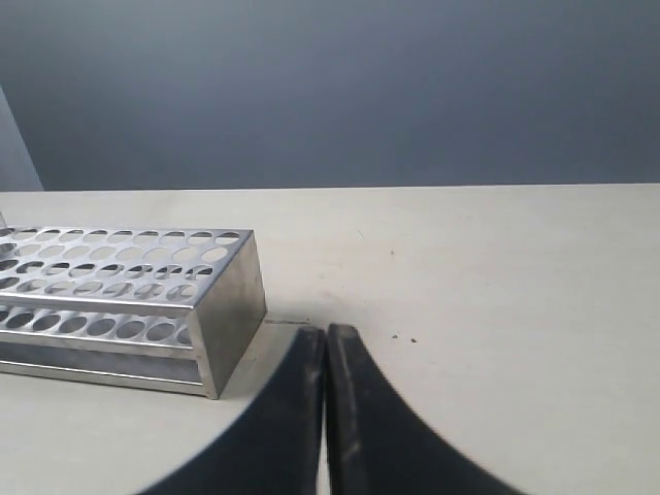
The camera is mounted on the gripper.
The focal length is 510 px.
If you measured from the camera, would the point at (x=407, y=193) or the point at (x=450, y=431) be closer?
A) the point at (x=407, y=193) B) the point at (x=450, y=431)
B

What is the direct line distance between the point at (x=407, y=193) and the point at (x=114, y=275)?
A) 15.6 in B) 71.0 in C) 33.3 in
A

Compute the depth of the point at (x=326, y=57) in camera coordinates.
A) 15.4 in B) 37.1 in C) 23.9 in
B

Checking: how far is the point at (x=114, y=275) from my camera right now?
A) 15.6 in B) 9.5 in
A

